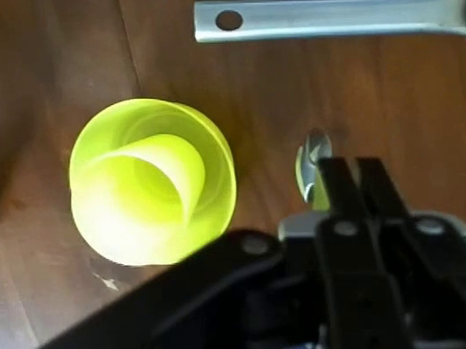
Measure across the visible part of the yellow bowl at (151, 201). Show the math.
Real span ≈ 11.5 cm
Opposite edges: (71, 188), (234, 174)
Span in the image = √((234 − 71)² + (188 − 174)²) = 164 px
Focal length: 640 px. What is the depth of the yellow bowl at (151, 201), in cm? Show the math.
Depth = focal length × real span ÷ span in the image = 640 × 11.5 ÷ 164 = 44.9 cm
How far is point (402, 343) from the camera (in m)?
0.088
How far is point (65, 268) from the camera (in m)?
0.529
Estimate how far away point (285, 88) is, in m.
0.452
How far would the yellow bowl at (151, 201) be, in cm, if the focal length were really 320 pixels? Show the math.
Depth = focal length × real span ÷ span in the image = 320 × 11.5 ÷ 164 = 22.4 cm
